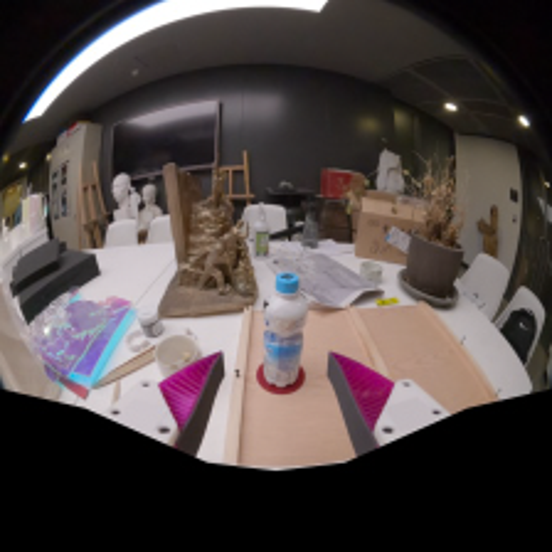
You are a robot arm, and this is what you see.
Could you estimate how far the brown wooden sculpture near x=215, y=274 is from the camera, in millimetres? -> I'd estimate 549 mm.
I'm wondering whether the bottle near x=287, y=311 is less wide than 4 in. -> Yes.
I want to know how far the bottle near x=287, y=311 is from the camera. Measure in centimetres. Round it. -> That's 27 cm.
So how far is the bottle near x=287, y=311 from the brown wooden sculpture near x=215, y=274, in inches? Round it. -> approx 13 in
